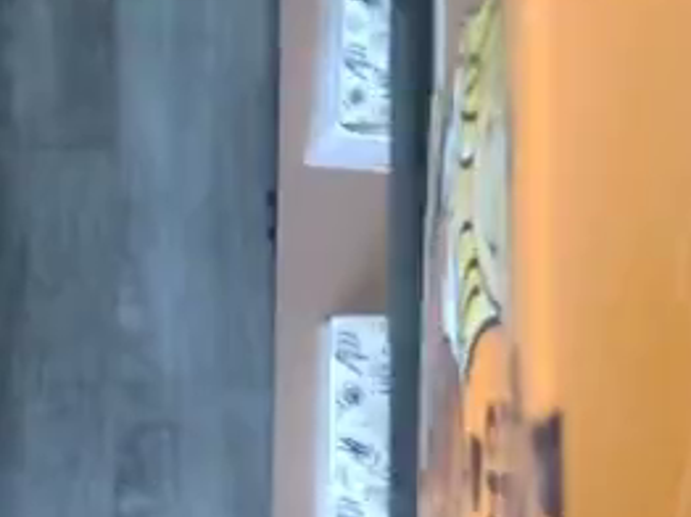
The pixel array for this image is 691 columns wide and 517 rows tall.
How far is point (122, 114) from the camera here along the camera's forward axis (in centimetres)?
98.5

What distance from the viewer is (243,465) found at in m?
0.974

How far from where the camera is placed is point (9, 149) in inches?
38.57

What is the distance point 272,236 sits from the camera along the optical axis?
3.205ft

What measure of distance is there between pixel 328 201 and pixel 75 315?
181 mm

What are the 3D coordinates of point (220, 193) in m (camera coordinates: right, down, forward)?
(-0.078, -0.040, 0.985)

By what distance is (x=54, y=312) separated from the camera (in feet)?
3.198

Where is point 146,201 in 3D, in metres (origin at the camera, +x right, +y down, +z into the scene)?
(-0.123, -0.035, 0.982)

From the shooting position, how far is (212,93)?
0.989 m

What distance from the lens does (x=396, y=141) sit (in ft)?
1.045

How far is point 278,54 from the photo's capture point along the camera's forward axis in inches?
39.06

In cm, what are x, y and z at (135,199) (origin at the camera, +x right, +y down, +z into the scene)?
(-12.9, -3.7, 98.2)

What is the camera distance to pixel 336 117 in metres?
0.737
